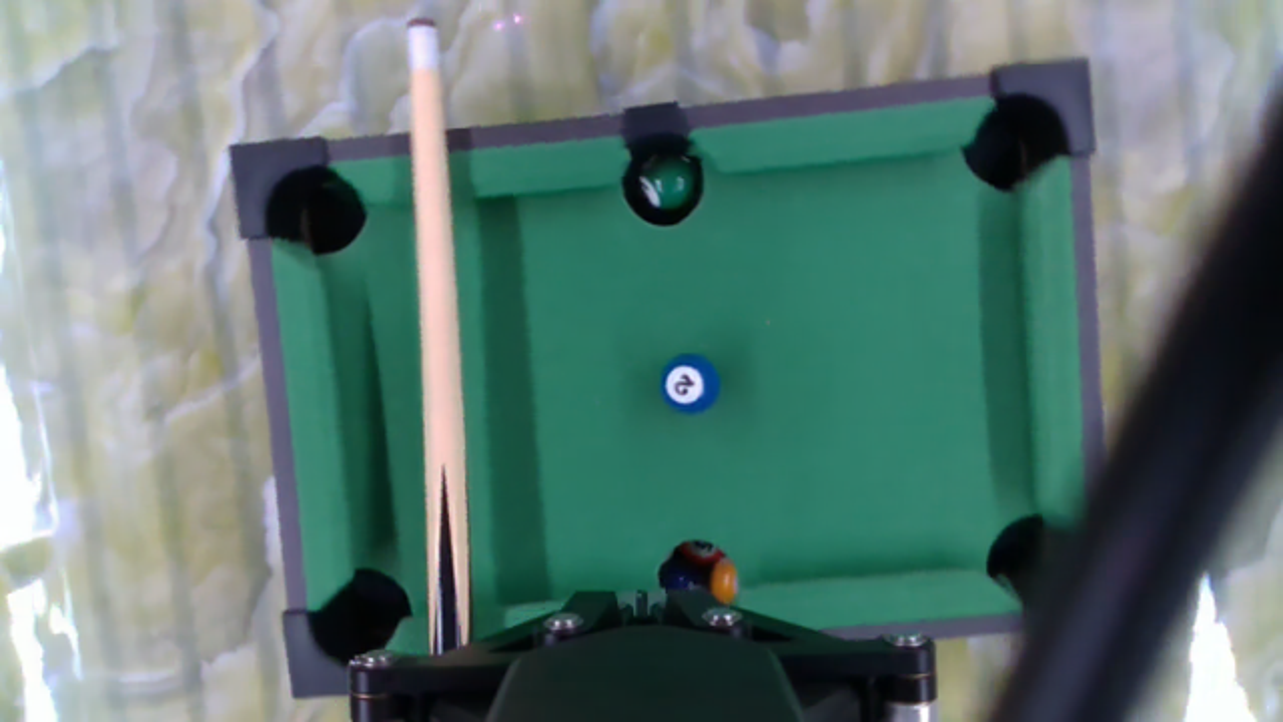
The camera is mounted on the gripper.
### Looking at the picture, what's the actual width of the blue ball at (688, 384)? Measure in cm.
2cm

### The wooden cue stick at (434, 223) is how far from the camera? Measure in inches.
13in

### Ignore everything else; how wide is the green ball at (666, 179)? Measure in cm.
2cm

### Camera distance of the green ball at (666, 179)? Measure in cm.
37cm

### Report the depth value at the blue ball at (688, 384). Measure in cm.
36cm

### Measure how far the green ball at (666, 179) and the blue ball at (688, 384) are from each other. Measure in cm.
8cm

